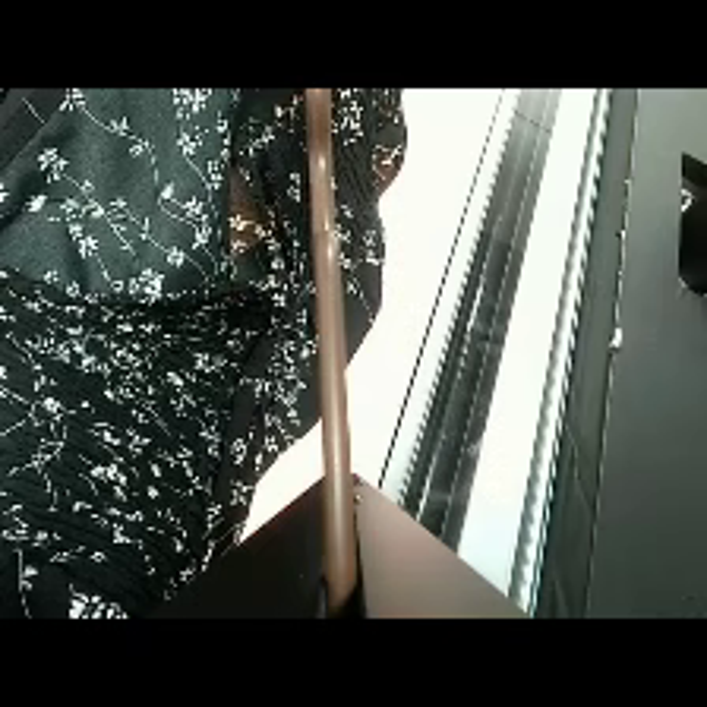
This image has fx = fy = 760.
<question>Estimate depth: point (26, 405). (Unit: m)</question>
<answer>About 0.269 meters</answer>
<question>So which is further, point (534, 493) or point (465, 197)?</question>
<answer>Point (465, 197)</answer>
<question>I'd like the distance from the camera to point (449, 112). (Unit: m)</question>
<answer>About 0.483 meters</answer>
